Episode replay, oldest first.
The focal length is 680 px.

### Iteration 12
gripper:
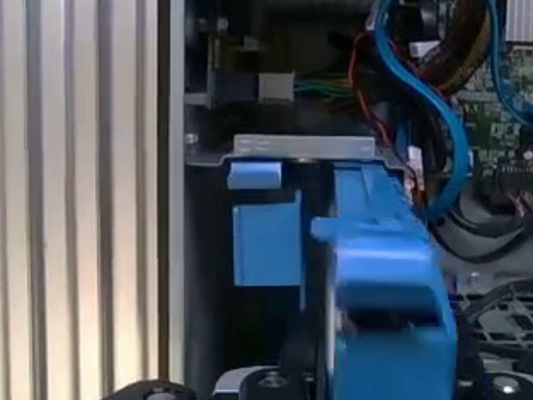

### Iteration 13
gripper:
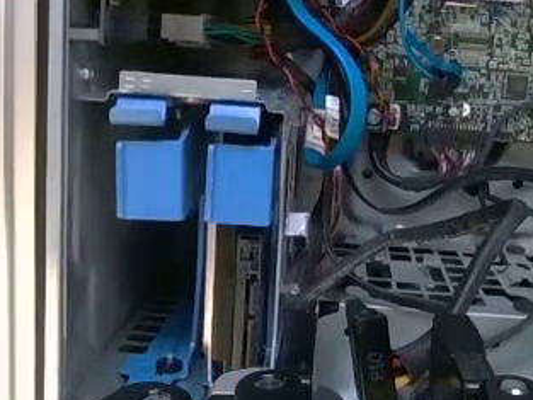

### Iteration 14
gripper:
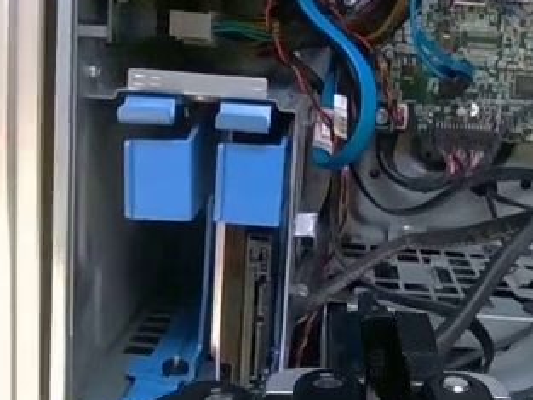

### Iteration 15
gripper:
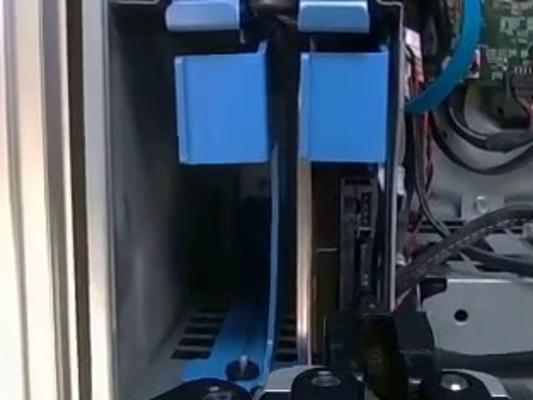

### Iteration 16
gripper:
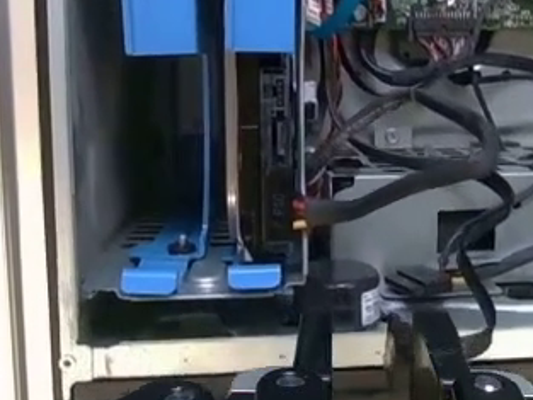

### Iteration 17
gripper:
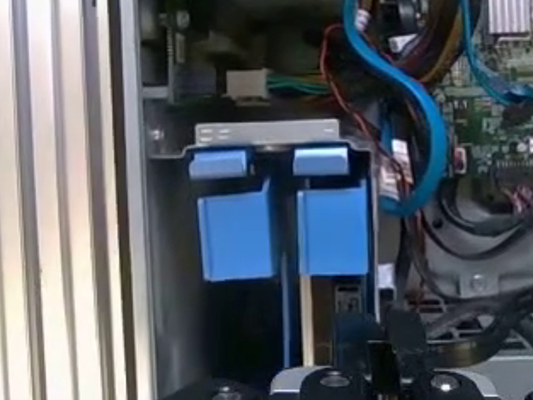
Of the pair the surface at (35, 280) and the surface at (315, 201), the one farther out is the surface at (35, 280).
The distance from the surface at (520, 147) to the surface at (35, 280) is 27.0 centimetres.
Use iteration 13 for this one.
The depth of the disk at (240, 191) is 21.9 centimetres.
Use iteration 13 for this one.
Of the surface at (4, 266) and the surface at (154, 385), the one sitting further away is the surface at (4, 266).
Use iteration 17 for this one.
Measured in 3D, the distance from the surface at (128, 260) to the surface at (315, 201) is 5.7 centimetres.
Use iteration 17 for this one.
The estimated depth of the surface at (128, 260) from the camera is 20.3 centimetres.
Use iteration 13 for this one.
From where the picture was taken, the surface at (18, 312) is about 41.7 centimetres away.
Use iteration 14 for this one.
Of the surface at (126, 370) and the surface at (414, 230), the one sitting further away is the surface at (414, 230).
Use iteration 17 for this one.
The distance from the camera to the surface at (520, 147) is 31.5 centimetres.
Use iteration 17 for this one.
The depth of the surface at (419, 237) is 33.3 centimetres.
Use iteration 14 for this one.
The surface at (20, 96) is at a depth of 38.0 centimetres.
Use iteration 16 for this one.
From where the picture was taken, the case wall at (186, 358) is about 20.4 centimetres away.
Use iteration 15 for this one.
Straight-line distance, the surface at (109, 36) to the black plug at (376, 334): 9.1 centimetres.
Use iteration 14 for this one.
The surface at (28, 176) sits 39.2 centimetres from the camera.
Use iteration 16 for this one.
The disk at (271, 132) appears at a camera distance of 20.9 centimetres.
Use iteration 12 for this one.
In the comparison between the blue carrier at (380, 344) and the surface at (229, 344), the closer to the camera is the blue carrier at (380, 344).
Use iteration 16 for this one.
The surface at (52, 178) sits 19.8 centimetres from the camera.
